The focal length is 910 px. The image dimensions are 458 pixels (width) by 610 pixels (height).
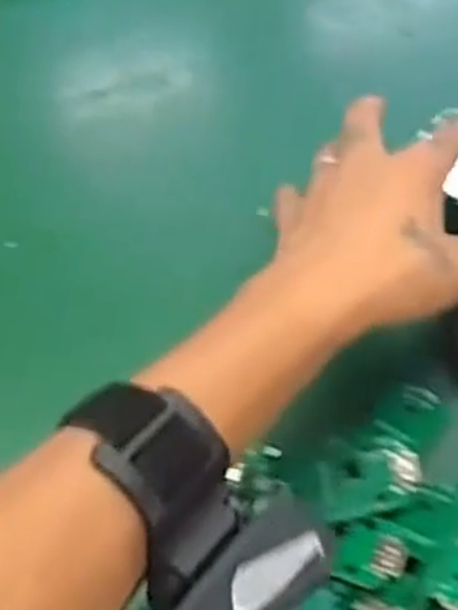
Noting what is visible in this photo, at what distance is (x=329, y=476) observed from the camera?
39.9 centimetres

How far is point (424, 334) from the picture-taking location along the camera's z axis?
0.450 metres

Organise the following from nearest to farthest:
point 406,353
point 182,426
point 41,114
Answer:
point 182,426
point 406,353
point 41,114

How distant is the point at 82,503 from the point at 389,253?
0.492 ft

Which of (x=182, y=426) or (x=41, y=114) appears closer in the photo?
(x=182, y=426)

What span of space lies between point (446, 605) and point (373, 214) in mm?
155

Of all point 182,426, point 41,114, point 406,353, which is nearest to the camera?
point 182,426

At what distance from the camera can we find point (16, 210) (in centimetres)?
67.6

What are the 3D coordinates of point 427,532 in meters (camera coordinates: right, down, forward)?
(0.082, 0.092, 0.385)

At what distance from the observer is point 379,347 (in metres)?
0.454

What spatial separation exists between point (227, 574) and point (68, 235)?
1.420 ft

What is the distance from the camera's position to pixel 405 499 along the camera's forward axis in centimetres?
39.1

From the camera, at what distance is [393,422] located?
420mm

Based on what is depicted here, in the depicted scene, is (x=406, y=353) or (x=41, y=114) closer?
(x=406, y=353)

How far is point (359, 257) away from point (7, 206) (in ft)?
1.271

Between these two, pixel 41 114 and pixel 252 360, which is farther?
pixel 41 114

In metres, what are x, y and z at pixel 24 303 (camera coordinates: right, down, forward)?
(-0.145, -0.004, 0.675)

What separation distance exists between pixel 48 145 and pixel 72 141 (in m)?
0.019

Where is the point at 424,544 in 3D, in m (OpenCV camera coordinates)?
(0.080, 0.095, 0.381)

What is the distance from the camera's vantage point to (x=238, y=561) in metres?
0.304

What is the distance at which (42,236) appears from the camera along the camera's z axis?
0.686 meters

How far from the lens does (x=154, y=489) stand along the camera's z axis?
29.0 cm
